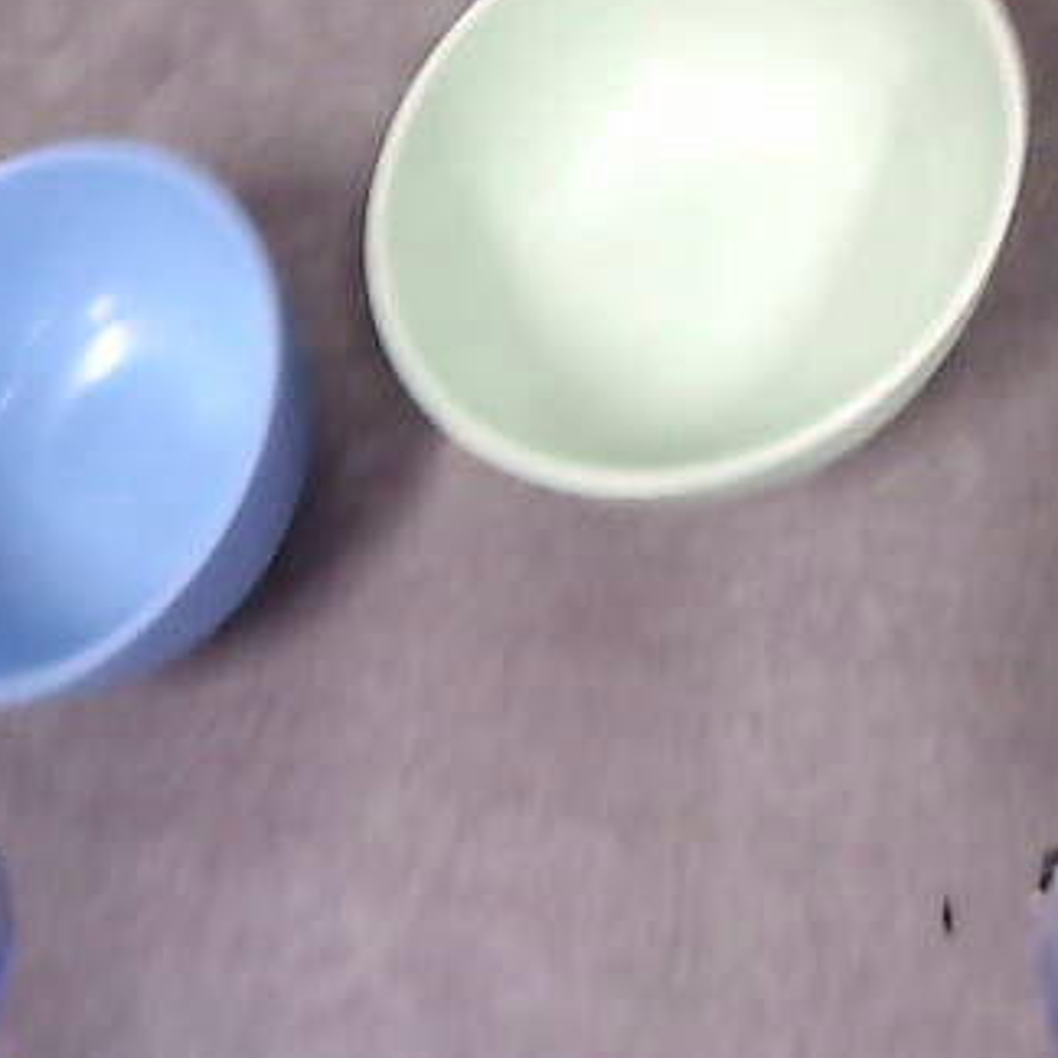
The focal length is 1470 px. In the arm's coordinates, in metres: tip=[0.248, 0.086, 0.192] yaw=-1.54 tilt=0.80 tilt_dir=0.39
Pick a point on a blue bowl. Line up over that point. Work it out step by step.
Blue bowl: at (40, 462)
Going straight down, the gripper lands at: (822, 1044)
Gap right in the image ~ -0.201 m
Gap up in the image ~ 0.154 m
Image right, in the arm's axes = (cos(yaw), sin(yaw)) = (cos(-1.54), sin(-1.54)) = (0.031, -1.000)
Image up, in the arm's axes = (-sin(yaw), cos(yaw)) = (1.000, 0.031)
Move = gap right * image right + gap up * image up = -0.201 * (0.031, -1.000) + 0.154 * (1.000, 0.031) = (0.148, 0.206) m
New position = tip + move = (0.248, 0.086) + (0.148, 0.206) = (0.396, 0.292) m
Distance to move = sqrt(0.148**2 + 0.206**2) = 0.254 m
Already lined up (within 0.02 m)? 0.254 >= 0.02, so no
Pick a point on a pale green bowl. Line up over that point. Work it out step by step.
Pale green bowl: at (693, 184)
Going straight down, the gripper lands at: (822, 1044)
Gap right in the image ~ -0.018 m
Gap up in the image ~ 0.201 m
Image right, in the arm's axes = (cos(yaw), sin(yaw)) = (cos(-1.54), sin(-1.54)) = (0.031, -1.000)
Image up, in the arm's axes = (-sin(yaw), cos(yaw)) = (1.000, 0.031)
Move = gap right * image right + gap up * image up = -0.018 * (0.031, -1.000) + 0.201 * (1.000, 0.031) = (0.200, 0.024) m
New position = tip + move = (0.248, 0.086) + (0.200, 0.024) = (0.448, 0.110) m
Distance to move = sqrt(0.200**2 + 0.024**2) = 0.201 m
Already lined up (within 0.02 m)? 0.201 >= 0.02, so no
